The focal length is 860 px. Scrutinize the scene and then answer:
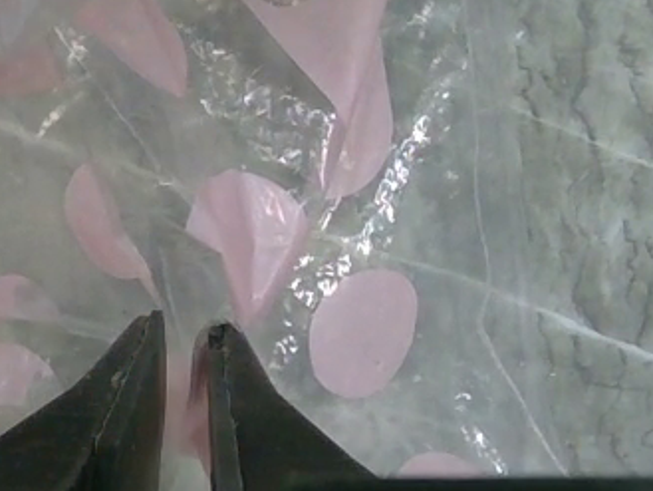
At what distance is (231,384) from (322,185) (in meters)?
0.09

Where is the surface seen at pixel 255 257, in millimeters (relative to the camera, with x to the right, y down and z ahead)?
(-16, 3, 187)

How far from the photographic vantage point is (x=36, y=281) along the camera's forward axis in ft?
0.58

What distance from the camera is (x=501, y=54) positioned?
19.1 centimetres

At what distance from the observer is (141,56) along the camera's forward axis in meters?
0.17

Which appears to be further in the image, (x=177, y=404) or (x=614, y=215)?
(x=614, y=215)

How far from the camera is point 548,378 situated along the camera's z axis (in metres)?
0.21

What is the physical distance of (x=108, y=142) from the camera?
17.7cm

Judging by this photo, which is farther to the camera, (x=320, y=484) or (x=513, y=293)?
(x=513, y=293)

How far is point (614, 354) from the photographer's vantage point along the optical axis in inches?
8.38

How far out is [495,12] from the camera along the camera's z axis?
7.42 inches

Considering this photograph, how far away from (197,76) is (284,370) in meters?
0.07

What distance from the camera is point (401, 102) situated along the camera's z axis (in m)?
0.19

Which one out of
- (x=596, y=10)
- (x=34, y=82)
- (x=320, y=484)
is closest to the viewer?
(x=320, y=484)

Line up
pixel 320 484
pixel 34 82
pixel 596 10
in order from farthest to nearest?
pixel 596 10, pixel 34 82, pixel 320 484

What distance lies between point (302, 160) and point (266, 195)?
0.01 metres

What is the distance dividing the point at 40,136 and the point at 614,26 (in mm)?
126

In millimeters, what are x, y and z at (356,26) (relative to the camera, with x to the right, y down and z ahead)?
(6, -46, 183)

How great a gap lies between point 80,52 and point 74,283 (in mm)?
49

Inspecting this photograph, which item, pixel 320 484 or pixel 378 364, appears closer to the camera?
pixel 320 484

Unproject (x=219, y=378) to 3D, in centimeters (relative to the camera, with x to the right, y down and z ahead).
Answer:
(-1.4, 1.7, 11.2)

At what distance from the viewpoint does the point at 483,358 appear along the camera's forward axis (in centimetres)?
20.7

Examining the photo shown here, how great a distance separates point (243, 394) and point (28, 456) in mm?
30
